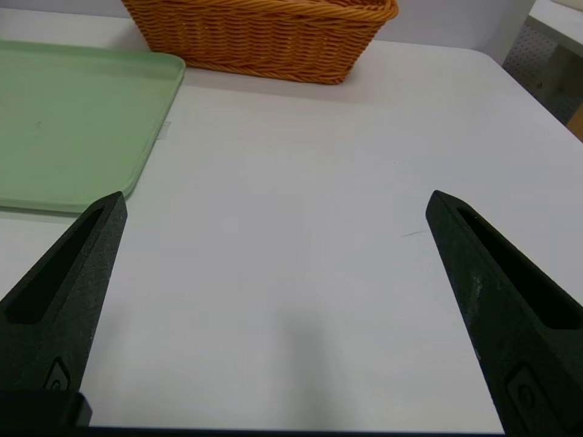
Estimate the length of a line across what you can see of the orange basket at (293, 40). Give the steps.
Real span ≈ 23.9 cm
Edges: (146, 41), (370, 41)
Span in pixels = 370 - 146 = 224 px
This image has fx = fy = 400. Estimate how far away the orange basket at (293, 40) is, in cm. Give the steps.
Distance = focal length * real span / span in pixels = 400 * 23.9 / 224 = 42.7 cm
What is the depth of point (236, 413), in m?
0.175
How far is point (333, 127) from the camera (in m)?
0.368
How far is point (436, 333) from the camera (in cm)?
21.1
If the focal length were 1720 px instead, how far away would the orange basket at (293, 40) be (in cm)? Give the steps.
Distance = focal length * real span / span in pixels = 1720 * 23.9 / 224 = 183.5 cm
